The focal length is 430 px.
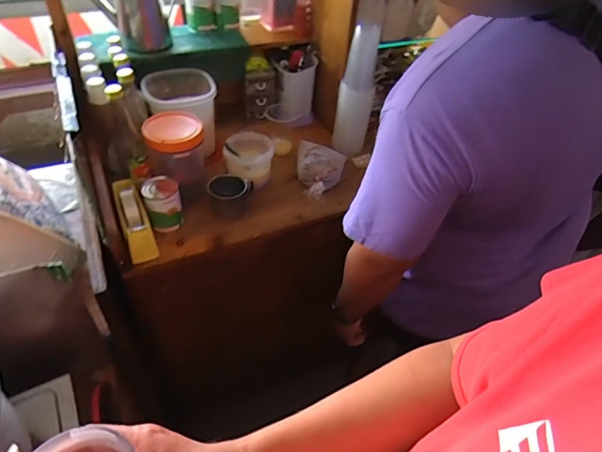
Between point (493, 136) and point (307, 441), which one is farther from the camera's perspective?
point (493, 136)

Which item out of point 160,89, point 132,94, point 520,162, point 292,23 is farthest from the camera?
point 292,23

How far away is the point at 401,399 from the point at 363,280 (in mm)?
417

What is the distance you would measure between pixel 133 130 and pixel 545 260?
2.833 feet

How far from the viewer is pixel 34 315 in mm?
780

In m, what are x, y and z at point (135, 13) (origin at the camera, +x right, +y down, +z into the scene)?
(-0.414, -0.531, 1.092)

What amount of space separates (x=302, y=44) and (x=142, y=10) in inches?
17.23

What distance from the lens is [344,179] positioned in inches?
45.14

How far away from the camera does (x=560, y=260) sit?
834 millimetres

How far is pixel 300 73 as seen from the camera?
123.5 cm

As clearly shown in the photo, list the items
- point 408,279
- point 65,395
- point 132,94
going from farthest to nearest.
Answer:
point 132,94 → point 408,279 → point 65,395

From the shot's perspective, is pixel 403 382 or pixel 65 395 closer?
pixel 403 382

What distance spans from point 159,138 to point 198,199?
16.0 cm

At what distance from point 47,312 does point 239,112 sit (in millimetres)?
763

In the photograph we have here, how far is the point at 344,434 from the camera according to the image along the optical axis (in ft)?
1.215

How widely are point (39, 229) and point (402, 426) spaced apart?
2.567 feet

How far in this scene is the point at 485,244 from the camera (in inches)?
28.42

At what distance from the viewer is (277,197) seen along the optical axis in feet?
3.510

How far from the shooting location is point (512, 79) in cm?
51.3

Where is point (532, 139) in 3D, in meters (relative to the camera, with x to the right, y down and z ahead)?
(0.312, -0.117, 0.577)

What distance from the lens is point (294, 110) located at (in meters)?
1.345

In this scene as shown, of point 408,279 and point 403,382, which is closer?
point 403,382

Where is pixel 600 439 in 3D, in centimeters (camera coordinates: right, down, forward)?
(13.3, 9.5, 19.0)
